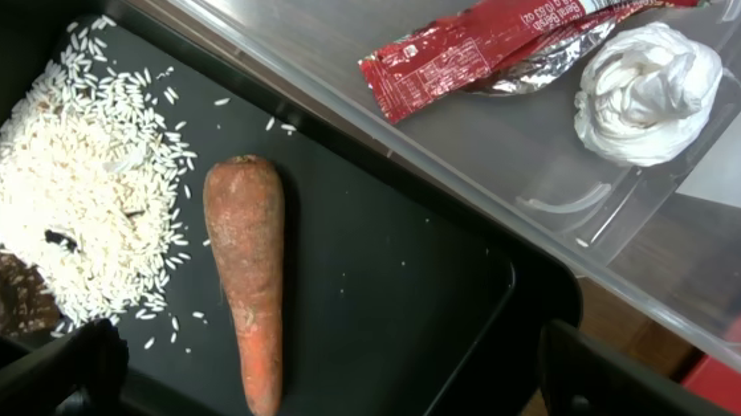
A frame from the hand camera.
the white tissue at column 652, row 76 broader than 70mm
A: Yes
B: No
B
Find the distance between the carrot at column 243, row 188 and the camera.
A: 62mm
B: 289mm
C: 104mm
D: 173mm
D
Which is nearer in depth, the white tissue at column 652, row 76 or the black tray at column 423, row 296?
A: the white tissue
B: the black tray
A
